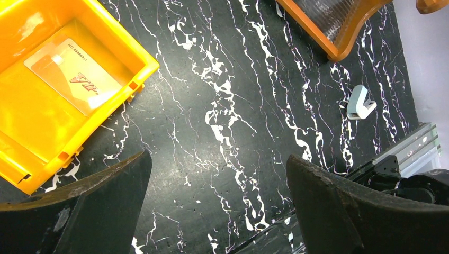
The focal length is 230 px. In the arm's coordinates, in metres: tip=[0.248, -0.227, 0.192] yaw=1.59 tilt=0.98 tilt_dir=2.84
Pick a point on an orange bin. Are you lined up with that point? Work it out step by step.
Orange bin: at (32, 121)
Going straight down, the gripper lands at: (162, 145)
Gap right in the image: about -0.142 m
Gap up in the image: about 0.029 m
Image right, in the arm's axes = (cos(yaw), sin(yaw)) = (cos(1.59), sin(1.59)) = (-0.019, 1.000)
Image up, in the arm's axes = (-sin(yaw), cos(yaw)) = (-1.000, -0.019)
Move = gap right * image right + gap up * image up = -0.142 * (-0.019, 1.000) + 0.029 * (-1.000, -0.019) = (-0.026, -0.143) m
Goal = tip + move = (0.248, -0.227) + (-0.026, -0.143) = (0.222, -0.370) m
Length of the move = sqrt((-0.026)^2 + (-0.143)^2) = 0.145 m
Lined up (within 0.02 m)? 0.145 >= 0.02, so no
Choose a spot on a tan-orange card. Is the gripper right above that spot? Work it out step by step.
Tan-orange card: at (74, 76)
Going straight down, the gripper lands at: (162, 145)
Gap right in the image: about -0.103 m
Gap up in the image: about 0.082 m
Image right, in the arm's axes = (cos(yaw), sin(yaw)) = (cos(1.59), sin(1.59)) = (-0.019, 1.000)
Image up, in the arm's axes = (-sin(yaw), cos(yaw)) = (-1.000, -0.019)
Move = gap right * image right + gap up * image up = -0.103 * (-0.019, 1.000) + 0.082 * (-1.000, -0.019) = (-0.080, -0.105) m
Goal = tip + move = (0.248, -0.227) + (-0.080, -0.105) = (0.168, -0.332) m
Length of the move = sqrt((-0.080)^2 + (-0.105)^2) = 0.132 m
Lined up (within 0.02 m)? 0.132 >= 0.02, so no
